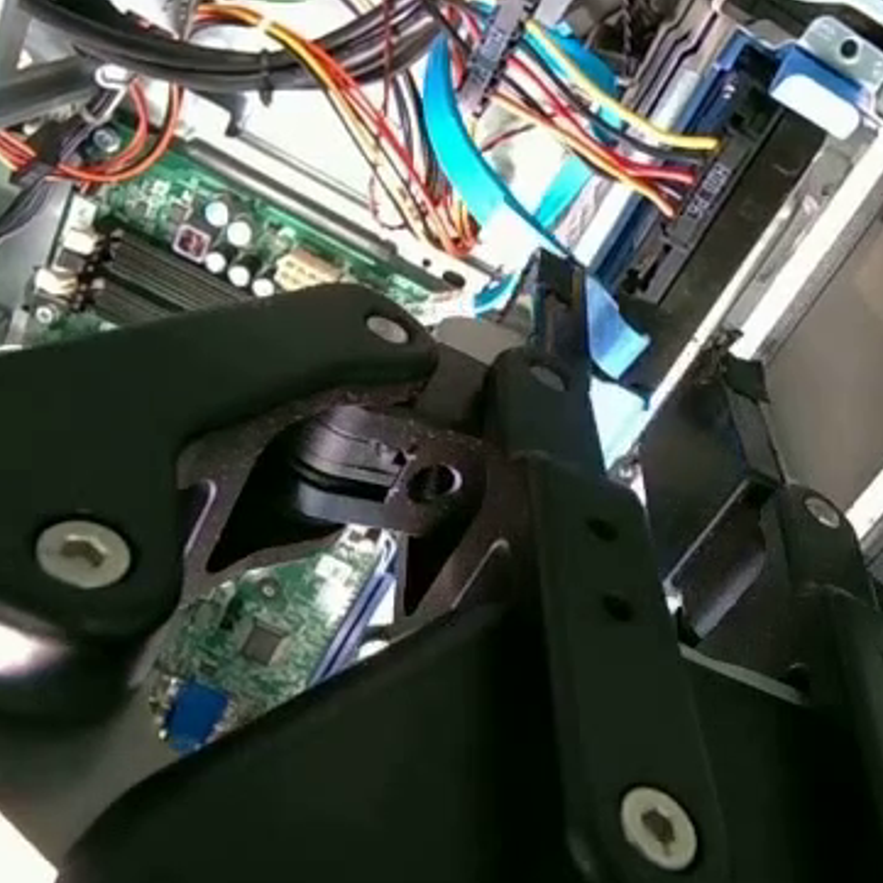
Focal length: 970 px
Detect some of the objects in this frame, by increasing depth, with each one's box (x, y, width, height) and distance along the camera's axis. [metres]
1. blue ribbon cable: [423, 34, 225, 343], 0.206 m
2. black plastic connector: [10, 117, 85, 71], 0.293 m
3. green circuit board: [95, 152, 338, 161], 0.337 m
4. green circuit board: [20, 306, 90, 41], 0.358 m
5. green circuit board: [157, 528, 232, 203], 0.428 m

